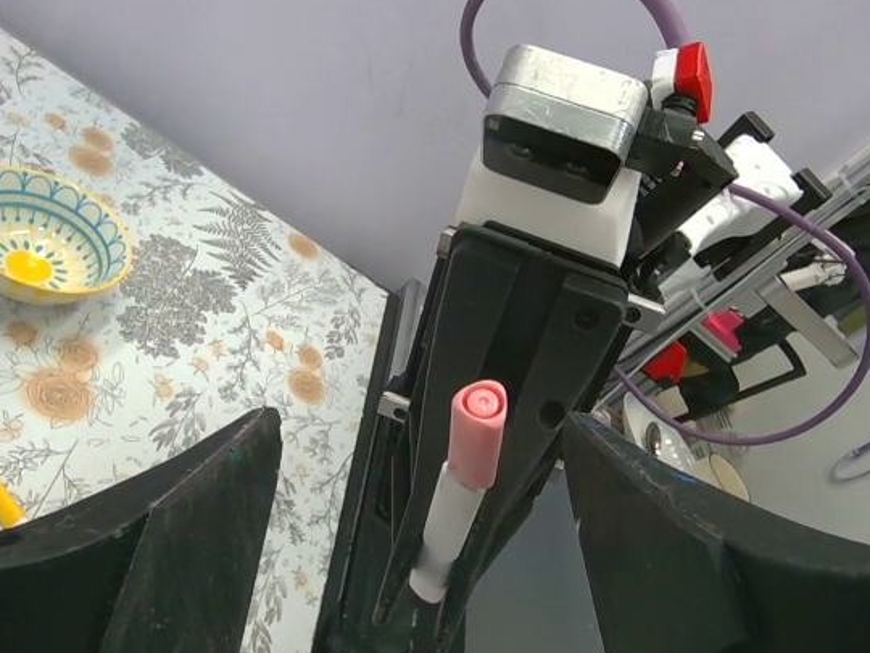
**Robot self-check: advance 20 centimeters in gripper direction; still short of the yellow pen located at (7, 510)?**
No.

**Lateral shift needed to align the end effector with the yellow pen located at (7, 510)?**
It's 24.5 centimeters left.

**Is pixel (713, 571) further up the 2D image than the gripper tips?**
No.

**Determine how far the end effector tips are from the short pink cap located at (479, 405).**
1.8 centimeters away.

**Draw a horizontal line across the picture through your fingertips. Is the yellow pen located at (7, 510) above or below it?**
In the picture, the yellow pen located at (7, 510) is below the fingertips.

